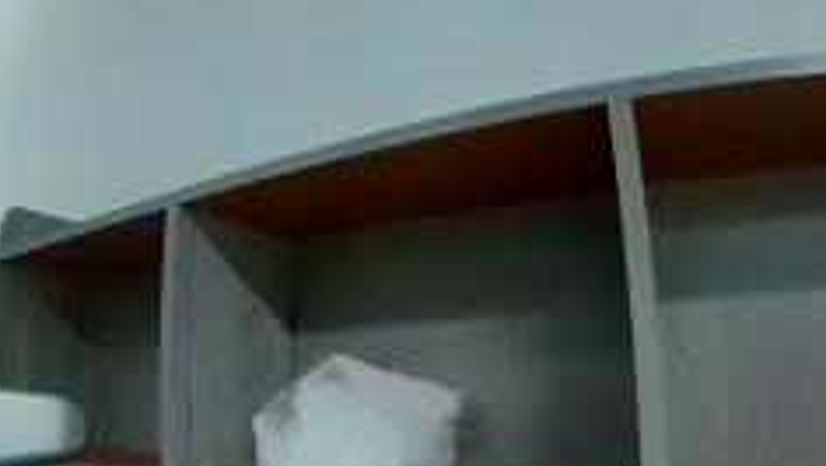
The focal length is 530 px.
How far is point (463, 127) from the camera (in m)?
0.274
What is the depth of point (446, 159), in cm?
31.0
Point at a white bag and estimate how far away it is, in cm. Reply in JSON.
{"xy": [348, 432], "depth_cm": 30.0}
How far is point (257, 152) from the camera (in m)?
0.488
